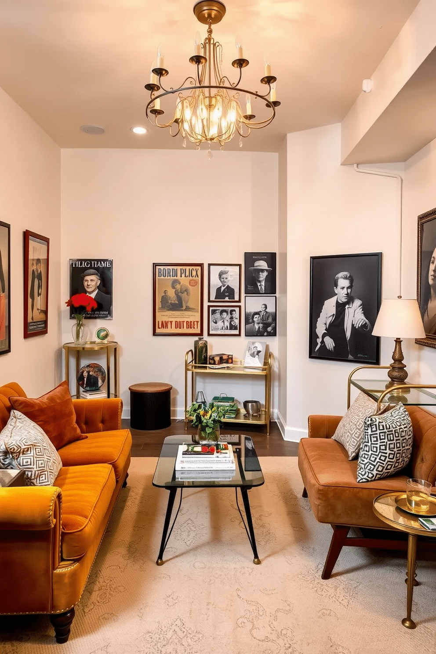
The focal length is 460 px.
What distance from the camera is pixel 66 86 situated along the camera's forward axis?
372 centimetres

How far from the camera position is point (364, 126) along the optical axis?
3.62m

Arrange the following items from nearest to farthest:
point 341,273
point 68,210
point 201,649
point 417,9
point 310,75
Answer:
point 201,649
point 417,9
point 310,75
point 341,273
point 68,210

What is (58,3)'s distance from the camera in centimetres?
267

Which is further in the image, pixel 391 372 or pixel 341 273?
pixel 341 273

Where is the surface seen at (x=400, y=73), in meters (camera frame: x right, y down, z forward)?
(1.14, -1.58, 2.84)

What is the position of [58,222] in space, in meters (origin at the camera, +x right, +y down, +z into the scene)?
(-1.83, -1.20, 5.24)

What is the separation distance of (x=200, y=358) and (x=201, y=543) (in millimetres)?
2663

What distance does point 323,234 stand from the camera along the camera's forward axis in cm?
455

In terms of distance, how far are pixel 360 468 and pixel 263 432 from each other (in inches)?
102

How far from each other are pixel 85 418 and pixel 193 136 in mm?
2146

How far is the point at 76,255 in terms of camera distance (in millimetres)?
5379

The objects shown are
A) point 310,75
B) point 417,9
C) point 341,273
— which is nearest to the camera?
point 417,9

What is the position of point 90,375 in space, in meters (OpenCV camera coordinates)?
(-1.48, 0.56, 5.30)

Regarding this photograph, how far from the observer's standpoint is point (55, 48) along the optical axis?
10.3 feet

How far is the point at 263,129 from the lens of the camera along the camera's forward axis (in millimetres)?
4523

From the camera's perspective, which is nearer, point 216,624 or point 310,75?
point 216,624

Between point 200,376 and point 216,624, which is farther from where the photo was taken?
point 200,376

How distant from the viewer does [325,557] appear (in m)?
2.60

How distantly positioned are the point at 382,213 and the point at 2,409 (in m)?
3.59

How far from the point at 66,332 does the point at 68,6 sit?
135 inches

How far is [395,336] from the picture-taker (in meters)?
3.28

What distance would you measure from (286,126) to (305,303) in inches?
69.1
